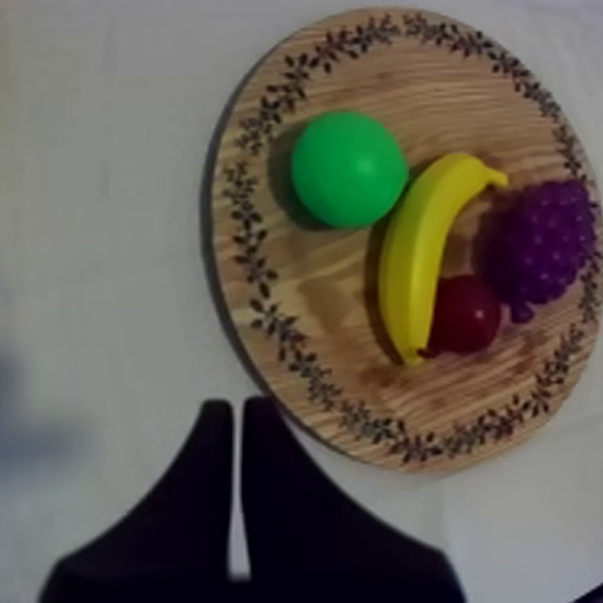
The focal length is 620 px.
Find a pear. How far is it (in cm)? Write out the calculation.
Pixel: (348, 167)
Edges: (304, 127), (388, 211)
Size in pixels = sqrt((388 - 304)**2 + (211 - 127)**2) = 119 px
Actual size ~ 6.9 cm
Distance from the camera = focal length * actual size / size in pixels = 620 * 6.9 / 119 = 35.9 cm
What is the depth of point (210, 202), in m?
0.363
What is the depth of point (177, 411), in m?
0.361
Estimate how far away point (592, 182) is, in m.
0.448
